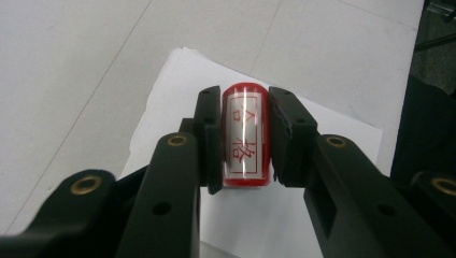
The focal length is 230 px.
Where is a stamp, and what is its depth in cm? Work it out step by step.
Position in the image: (245, 133)
Edge pixels: (245, 83), (245, 186)
Size in the image = 186 - 83 = 103 px
Real size ≈ 4.7 cm
Depth = focal length × real size / size in the image = 230 × 4.7 / 103 = 10.5 cm
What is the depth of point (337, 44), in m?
0.18
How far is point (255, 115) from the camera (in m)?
0.10
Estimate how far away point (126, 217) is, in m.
0.07
